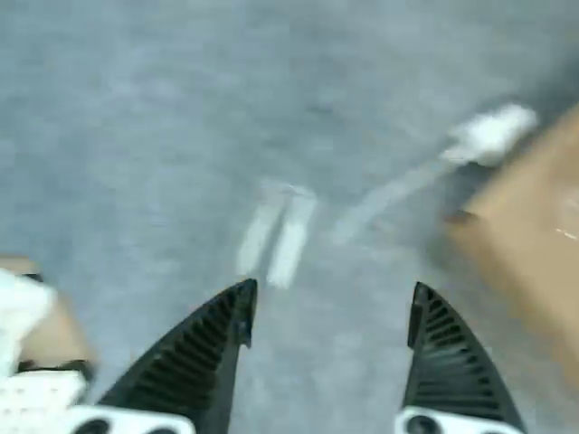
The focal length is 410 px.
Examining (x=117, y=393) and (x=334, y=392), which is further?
(x=334, y=392)

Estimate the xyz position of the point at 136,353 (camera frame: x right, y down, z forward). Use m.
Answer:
(-0.088, 0.073, 0.220)

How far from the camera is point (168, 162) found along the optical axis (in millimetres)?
235

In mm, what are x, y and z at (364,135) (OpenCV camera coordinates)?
(39, -49, 245)

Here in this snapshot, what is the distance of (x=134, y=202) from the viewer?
0.758ft

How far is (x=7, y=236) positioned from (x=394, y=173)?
22.1 centimetres

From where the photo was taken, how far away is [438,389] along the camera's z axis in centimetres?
8.3

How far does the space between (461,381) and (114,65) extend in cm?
24.5

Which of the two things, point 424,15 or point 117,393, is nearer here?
point 117,393

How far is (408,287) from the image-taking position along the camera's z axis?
0.767 ft

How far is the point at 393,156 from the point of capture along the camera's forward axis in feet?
0.800

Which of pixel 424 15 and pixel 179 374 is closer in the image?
pixel 179 374

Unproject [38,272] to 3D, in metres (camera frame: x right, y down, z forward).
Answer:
(-0.142, 0.030, 0.223)

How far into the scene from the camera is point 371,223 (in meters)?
0.238

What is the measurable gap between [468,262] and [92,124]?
0.231 metres

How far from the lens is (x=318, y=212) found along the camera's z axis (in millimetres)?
237

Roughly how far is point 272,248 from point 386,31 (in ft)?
0.500

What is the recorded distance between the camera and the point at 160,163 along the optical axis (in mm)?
235

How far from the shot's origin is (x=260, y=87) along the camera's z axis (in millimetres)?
245

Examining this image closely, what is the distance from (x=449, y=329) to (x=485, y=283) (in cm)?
15.1

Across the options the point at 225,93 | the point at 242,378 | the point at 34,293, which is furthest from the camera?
the point at 225,93

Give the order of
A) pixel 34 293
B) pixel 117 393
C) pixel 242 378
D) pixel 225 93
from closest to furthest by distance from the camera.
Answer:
pixel 117 393 < pixel 34 293 < pixel 242 378 < pixel 225 93

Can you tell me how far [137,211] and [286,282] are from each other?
93mm
